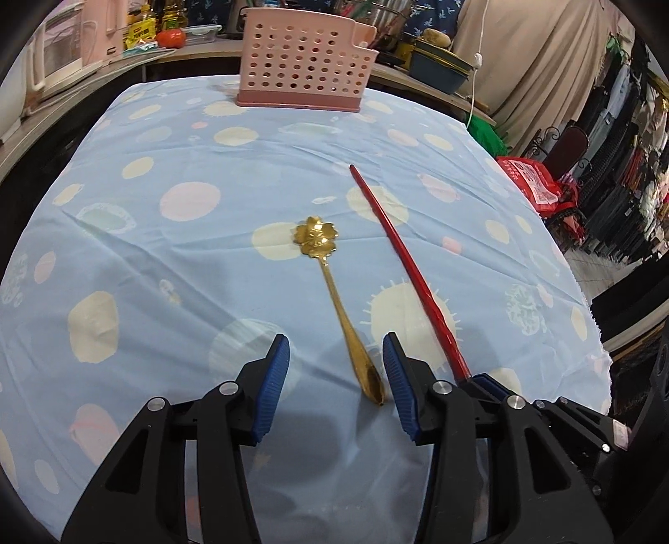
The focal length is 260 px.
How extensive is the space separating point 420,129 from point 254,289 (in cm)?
37.5

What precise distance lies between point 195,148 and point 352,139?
0.565 ft

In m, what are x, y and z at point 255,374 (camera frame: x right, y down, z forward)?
(-0.030, 0.038, 0.088)

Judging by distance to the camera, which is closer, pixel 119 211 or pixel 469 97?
pixel 119 211

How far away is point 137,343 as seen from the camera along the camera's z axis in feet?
0.337

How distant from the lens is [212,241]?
150 millimetres

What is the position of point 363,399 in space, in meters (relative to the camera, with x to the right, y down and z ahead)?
(0.014, 0.064, 0.118)

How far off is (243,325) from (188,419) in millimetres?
66

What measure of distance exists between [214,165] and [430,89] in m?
0.729

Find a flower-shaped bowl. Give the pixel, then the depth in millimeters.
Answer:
[317, 238], 163 millimeters

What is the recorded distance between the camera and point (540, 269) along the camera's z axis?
22.8 cm

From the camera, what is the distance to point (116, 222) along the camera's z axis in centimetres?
13.7

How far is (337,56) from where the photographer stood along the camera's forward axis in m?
0.250

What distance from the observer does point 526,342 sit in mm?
163

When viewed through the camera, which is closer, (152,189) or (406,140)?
(152,189)

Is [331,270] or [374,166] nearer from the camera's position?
[331,270]

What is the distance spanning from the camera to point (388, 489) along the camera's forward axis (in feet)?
0.300

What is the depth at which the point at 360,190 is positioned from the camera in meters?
0.213
